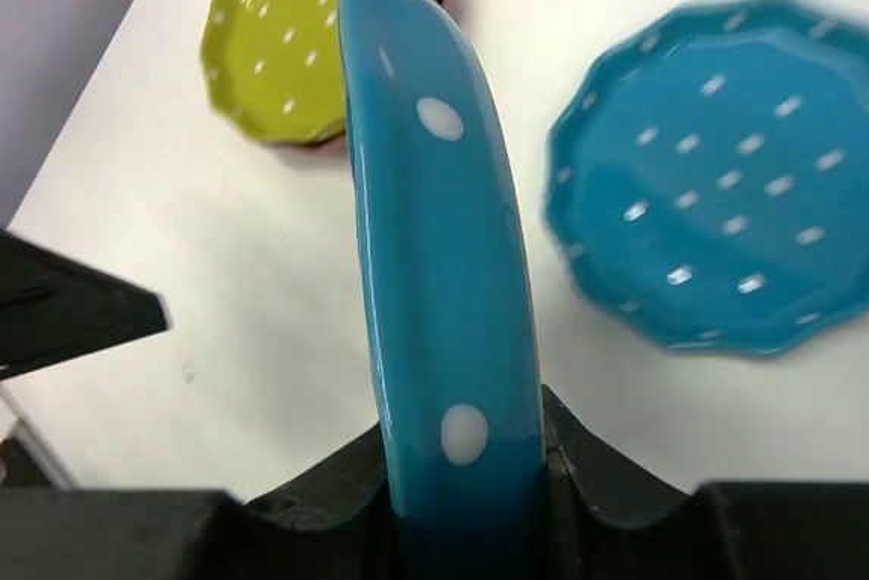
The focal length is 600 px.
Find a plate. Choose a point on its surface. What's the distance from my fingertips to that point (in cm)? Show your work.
Where the fingertips would meet: pixel (480, 392), depth ≈ 14.9 cm
Plate: pixel (739, 196), depth ≈ 31.1 cm
Ahead = object depth - fingertip depth = 31.1 - 14.9 = 16.2 cm
Right of the fingertips ≈ 13.6 cm
Down from the fingertips ≈ -7.9 cm
Distance = sqrt(ahead^2 + right^2 + down^2) = sqrt(16.2^2 + 13.6^2 + (-7.9)^2) = 22.6 cm
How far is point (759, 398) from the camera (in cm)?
30.3
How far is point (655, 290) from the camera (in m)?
0.321
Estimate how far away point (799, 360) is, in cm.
29.8
